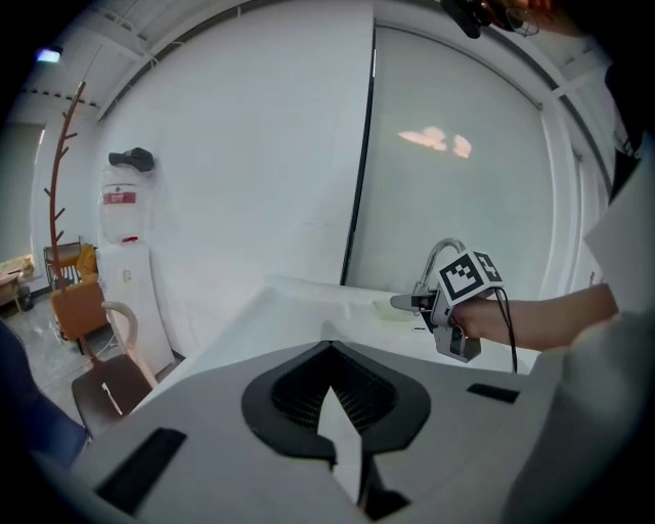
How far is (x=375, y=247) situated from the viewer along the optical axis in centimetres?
62.7

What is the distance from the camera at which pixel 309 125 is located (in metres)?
0.428

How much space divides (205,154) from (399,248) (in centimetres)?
93.3

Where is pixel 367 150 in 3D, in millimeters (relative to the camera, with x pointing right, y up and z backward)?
(166, 461, -547)

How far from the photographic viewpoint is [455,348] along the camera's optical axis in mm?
187

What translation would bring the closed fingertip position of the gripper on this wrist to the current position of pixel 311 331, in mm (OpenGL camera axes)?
(-48, -117, -251)

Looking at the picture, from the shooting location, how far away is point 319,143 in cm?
44.0

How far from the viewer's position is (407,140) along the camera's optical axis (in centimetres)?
51.9

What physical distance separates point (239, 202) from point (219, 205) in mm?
101

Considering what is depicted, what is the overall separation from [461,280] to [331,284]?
39.3 centimetres

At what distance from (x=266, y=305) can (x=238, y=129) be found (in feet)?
2.208

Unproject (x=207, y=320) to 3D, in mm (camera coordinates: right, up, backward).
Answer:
(-613, -300, -642)

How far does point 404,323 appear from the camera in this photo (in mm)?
428

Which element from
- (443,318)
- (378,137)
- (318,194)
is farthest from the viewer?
(378,137)

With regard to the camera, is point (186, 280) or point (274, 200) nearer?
point (274, 200)

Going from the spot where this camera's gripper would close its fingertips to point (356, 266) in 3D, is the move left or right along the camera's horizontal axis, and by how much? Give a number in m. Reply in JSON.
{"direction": "right", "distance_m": 0.115}

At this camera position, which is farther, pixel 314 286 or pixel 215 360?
pixel 314 286

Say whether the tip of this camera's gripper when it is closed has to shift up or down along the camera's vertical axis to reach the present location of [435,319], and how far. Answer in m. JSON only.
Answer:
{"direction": "down", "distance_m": 0.038}

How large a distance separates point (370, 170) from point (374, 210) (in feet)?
0.549

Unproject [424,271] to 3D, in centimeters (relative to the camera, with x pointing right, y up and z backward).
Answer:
(30.2, -3.0, -43.8)

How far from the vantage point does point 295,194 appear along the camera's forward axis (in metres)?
0.482

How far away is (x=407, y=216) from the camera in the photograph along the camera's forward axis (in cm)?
58.9

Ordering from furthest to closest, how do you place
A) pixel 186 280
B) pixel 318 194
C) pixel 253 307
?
pixel 186 280 → pixel 318 194 → pixel 253 307

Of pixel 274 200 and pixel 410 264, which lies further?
pixel 410 264

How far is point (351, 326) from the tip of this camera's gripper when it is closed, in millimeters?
328

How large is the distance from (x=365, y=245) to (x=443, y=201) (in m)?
0.408

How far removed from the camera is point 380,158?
1.803 feet
